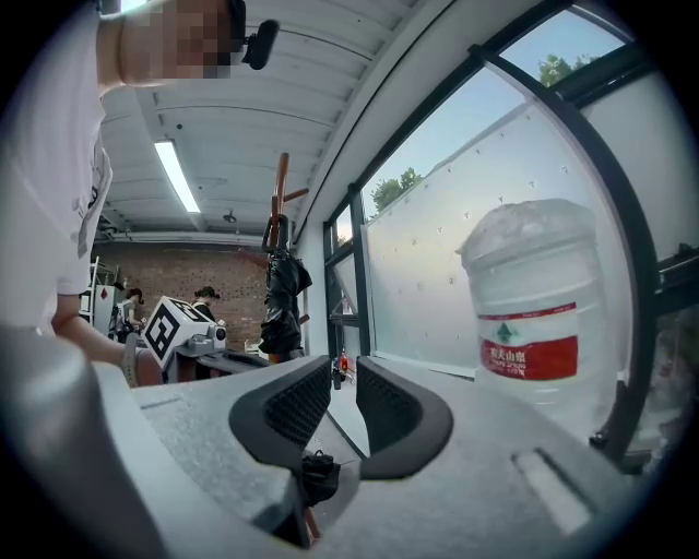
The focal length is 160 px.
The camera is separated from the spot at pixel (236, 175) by 64 inches.
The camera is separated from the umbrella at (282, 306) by 13 inches.
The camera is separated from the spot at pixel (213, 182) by 64 inches.
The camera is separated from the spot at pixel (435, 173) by 35 inches.
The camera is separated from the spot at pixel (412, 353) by 41 inches.
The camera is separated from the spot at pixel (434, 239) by 37 inches.
